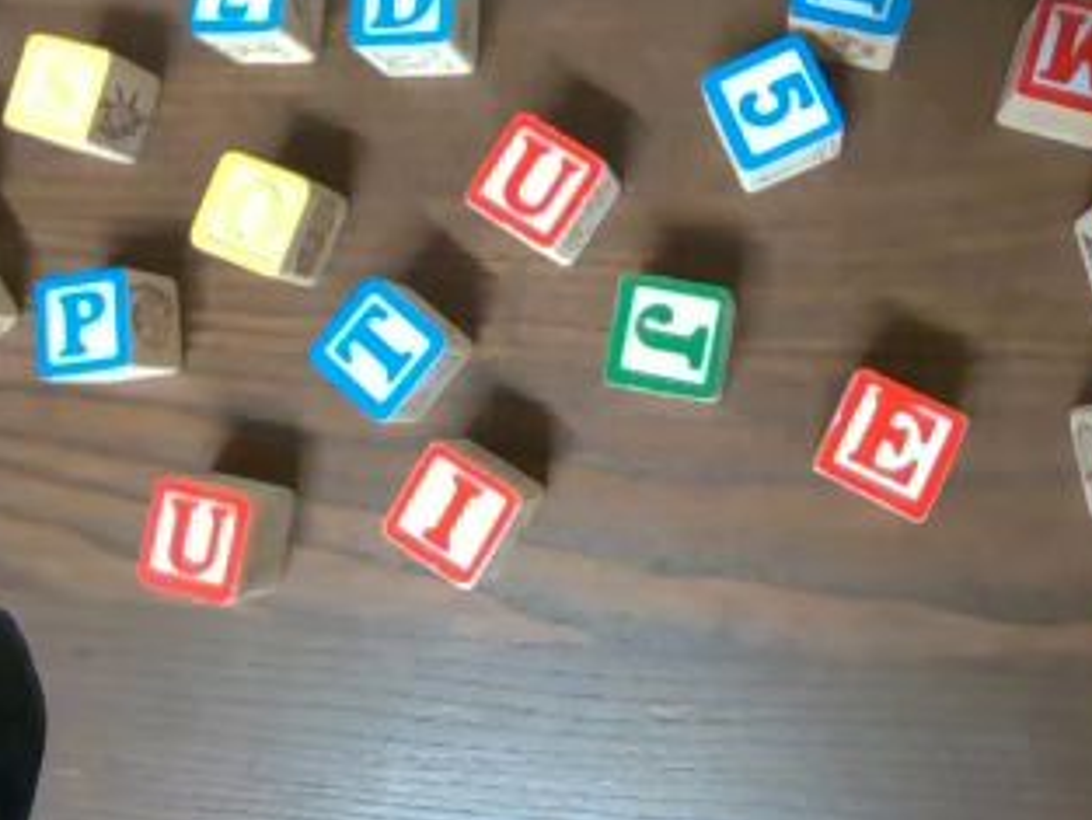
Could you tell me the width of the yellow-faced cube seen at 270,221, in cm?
3.8 cm.

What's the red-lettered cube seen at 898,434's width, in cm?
3.1 cm.

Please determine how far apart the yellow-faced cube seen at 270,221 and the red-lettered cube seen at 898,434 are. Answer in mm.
182 mm.

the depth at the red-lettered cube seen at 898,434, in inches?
11.2 in.

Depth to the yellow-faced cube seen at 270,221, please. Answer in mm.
326 mm.

